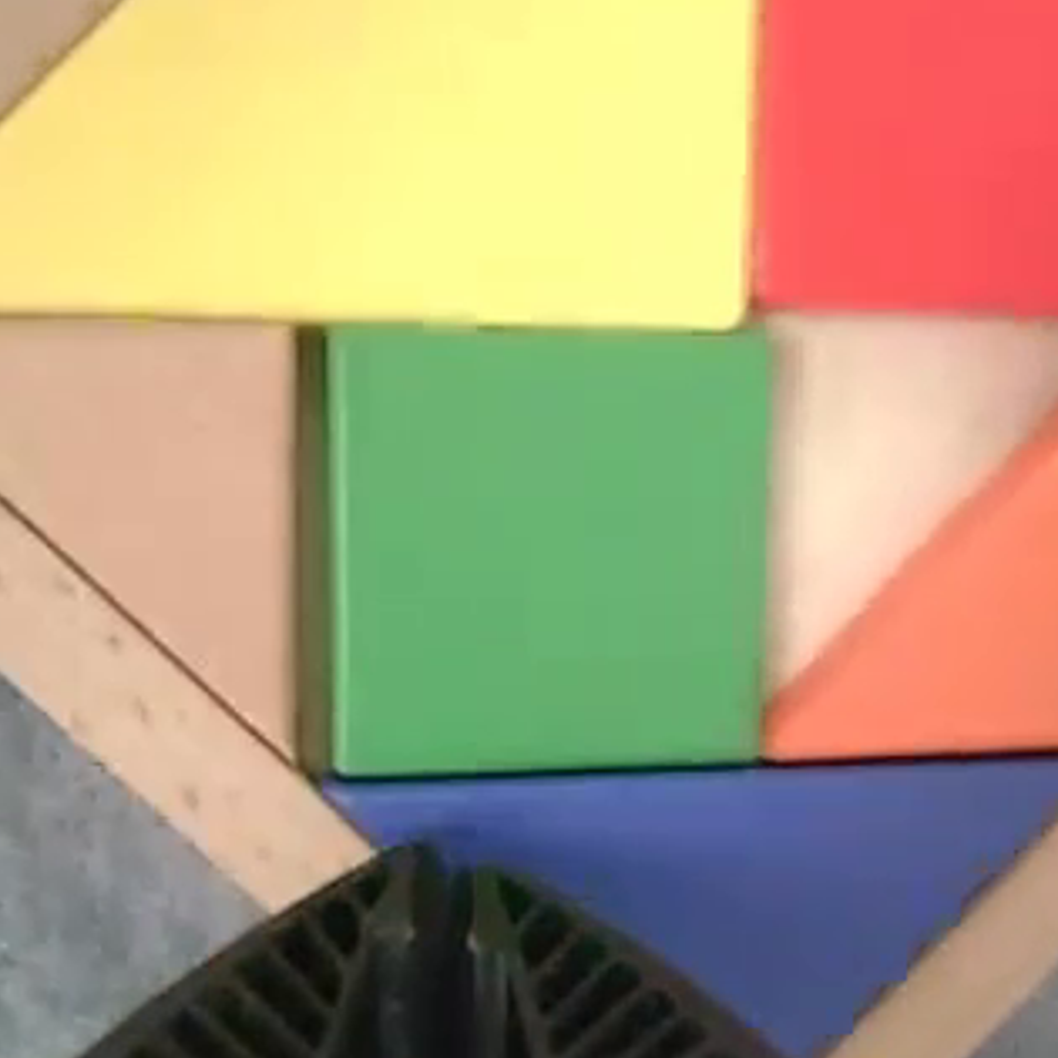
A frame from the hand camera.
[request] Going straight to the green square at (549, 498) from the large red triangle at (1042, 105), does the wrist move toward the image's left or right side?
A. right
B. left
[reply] B. left
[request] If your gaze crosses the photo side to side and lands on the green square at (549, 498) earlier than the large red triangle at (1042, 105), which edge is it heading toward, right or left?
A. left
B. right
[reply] B. right
